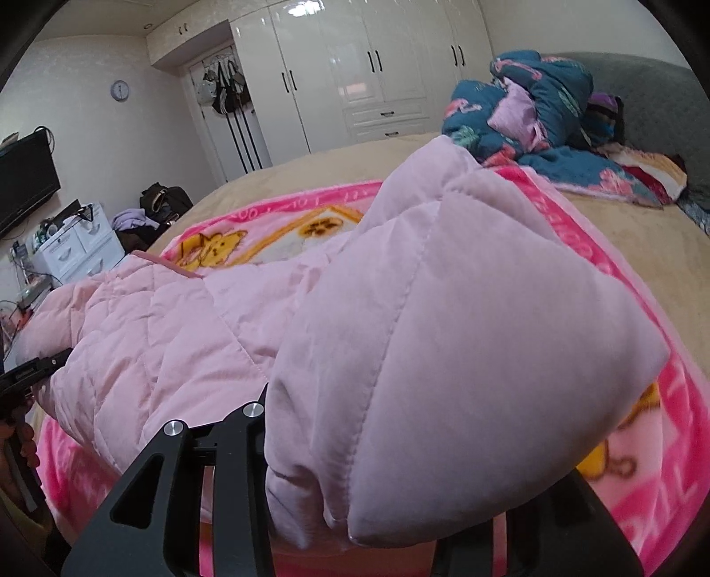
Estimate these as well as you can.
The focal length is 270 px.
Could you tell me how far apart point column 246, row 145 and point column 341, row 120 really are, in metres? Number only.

1.34

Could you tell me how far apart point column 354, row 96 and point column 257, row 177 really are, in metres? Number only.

1.43

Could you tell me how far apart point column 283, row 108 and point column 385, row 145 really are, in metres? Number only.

1.46

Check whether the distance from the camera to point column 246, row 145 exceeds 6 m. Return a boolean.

False

